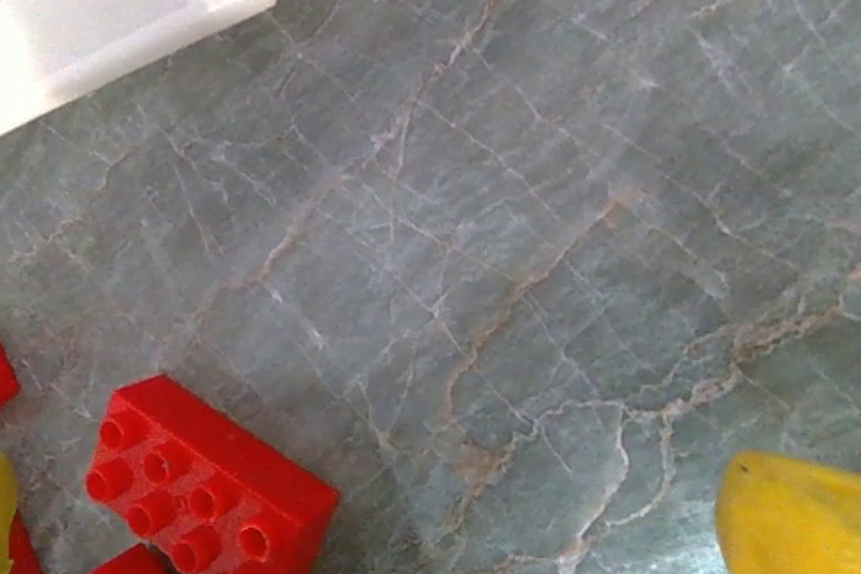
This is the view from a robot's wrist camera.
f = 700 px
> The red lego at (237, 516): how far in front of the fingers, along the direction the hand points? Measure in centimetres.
5.1
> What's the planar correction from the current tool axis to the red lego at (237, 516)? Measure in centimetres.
left 3.1, down 6.3
